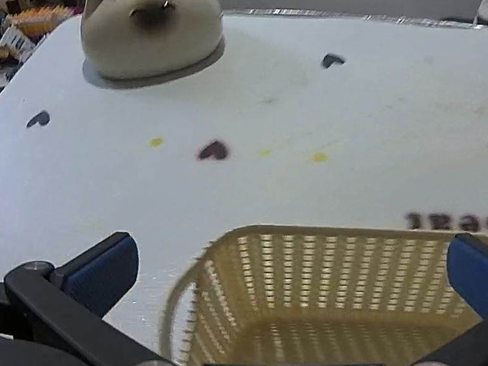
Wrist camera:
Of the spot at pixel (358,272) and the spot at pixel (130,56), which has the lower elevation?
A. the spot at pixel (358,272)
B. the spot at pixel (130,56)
B. the spot at pixel (130,56)

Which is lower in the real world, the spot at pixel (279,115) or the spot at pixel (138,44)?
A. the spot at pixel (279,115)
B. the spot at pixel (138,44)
A. the spot at pixel (279,115)

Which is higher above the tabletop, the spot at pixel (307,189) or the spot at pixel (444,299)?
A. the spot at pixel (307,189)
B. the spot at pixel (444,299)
B. the spot at pixel (444,299)

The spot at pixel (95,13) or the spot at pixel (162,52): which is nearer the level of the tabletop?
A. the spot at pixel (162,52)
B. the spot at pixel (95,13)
A. the spot at pixel (162,52)

